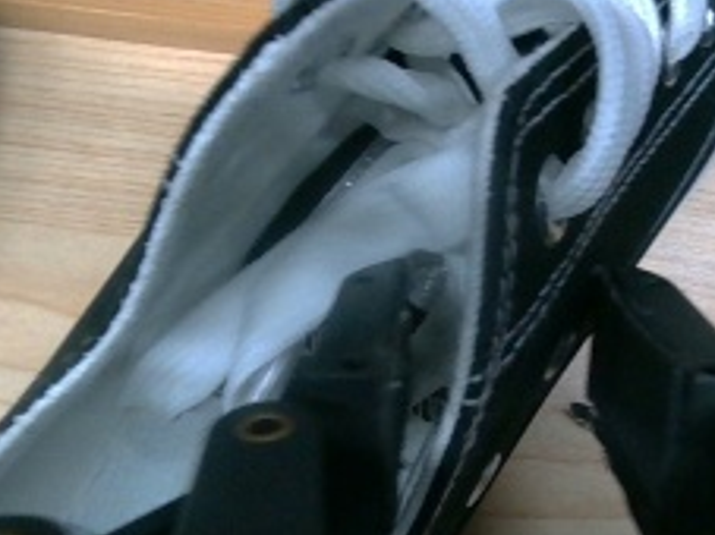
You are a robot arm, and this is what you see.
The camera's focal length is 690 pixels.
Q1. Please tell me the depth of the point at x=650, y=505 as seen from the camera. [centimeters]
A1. Roughly 7.5 cm

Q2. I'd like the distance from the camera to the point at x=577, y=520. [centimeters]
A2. Roughly 12.8 cm

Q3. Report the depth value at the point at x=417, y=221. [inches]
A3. Roughly 4.0 in

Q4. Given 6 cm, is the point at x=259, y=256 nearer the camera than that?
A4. No

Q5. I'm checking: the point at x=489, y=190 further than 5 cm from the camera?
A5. Yes

